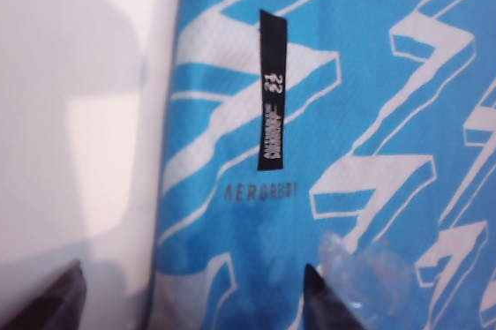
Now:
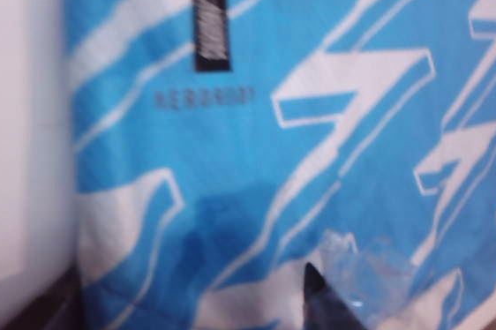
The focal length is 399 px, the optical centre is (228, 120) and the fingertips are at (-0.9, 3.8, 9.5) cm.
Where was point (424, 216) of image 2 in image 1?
[421, 307]
